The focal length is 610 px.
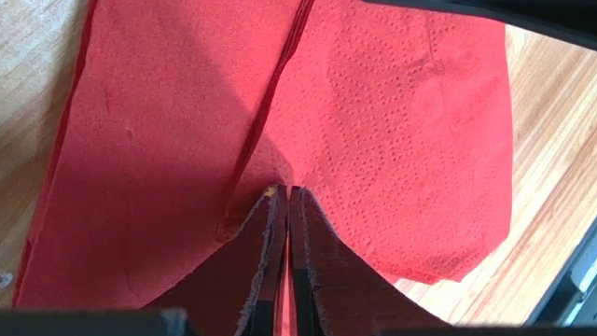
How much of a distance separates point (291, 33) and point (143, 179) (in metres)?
0.046

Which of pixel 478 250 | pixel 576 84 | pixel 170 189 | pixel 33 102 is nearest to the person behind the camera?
pixel 33 102

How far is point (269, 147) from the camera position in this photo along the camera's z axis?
0.468 ft

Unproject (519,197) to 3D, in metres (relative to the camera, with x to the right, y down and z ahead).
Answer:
(0.092, 0.012, 0.255)

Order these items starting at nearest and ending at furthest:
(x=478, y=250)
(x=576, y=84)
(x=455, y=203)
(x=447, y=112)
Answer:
(x=447, y=112) → (x=455, y=203) → (x=478, y=250) → (x=576, y=84)

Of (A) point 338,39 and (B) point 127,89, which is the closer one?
(B) point 127,89

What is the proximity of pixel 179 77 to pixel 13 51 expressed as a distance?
0.032 metres

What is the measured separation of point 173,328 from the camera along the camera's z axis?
3.3cm

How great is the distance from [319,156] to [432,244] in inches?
2.72

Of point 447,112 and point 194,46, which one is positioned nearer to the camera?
point 194,46

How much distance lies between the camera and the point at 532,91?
227mm

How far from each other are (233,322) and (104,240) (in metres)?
0.060

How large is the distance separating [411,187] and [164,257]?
0.273ft

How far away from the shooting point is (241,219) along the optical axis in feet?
0.478

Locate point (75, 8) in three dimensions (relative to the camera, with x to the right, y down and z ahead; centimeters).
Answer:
(-3.9, -2.7, 10.2)

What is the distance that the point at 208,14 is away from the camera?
0.388 ft

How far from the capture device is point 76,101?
0.108 meters

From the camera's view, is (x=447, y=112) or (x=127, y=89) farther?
(x=447, y=112)

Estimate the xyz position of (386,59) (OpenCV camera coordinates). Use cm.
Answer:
(2.3, -2.9, 15.7)

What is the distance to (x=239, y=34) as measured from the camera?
0.411 feet

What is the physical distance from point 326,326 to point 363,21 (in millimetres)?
94

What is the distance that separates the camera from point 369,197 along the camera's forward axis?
0.175 meters

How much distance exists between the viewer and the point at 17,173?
107 millimetres
